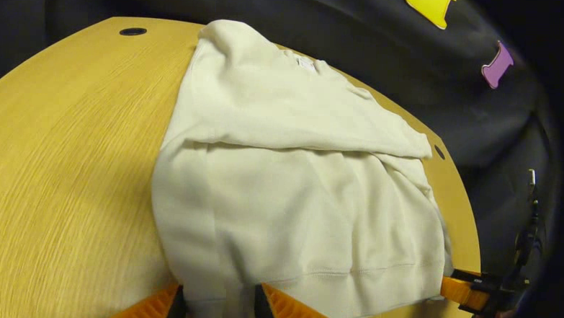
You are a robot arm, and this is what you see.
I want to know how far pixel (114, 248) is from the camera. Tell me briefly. Looks like 10.0 cm.
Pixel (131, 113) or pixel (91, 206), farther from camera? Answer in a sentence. That's pixel (131, 113).
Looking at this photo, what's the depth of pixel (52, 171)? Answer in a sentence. It's 10.6 cm away.
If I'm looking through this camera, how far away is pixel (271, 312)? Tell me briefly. Around 9.0 cm.
